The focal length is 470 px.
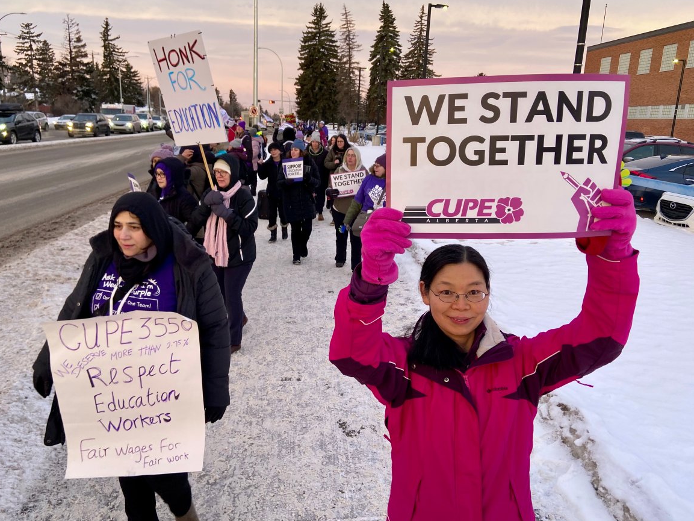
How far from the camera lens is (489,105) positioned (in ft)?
6.11

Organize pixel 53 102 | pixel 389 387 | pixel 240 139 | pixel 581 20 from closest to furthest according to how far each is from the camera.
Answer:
pixel 389 387 → pixel 581 20 → pixel 240 139 → pixel 53 102

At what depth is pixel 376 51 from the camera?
58.7 metres

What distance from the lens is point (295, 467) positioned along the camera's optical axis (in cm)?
313

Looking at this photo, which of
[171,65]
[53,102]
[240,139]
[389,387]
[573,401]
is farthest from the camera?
[53,102]

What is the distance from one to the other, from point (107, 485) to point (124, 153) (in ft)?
83.8

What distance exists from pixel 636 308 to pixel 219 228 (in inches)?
188

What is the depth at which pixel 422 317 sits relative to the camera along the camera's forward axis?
5.95 ft

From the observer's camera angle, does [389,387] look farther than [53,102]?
No

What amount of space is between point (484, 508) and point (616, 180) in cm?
130

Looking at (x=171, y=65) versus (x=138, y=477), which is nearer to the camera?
(x=138, y=477)

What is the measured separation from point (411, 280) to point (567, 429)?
378cm

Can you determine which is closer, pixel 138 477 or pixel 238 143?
pixel 138 477

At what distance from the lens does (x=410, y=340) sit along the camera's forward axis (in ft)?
6.11

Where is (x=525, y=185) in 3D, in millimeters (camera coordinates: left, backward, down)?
(-712, -1880, -297)

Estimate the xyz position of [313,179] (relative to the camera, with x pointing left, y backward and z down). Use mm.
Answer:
(542, -7748, -1331)

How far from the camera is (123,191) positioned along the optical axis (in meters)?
14.0

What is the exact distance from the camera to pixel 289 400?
12.8 ft

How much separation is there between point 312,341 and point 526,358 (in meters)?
3.39

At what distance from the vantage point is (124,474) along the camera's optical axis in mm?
2295

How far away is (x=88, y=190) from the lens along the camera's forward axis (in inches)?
548

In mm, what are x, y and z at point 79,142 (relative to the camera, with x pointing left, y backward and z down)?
(16933, -30036, -7476)

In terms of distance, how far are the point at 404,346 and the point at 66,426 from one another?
170 centimetres
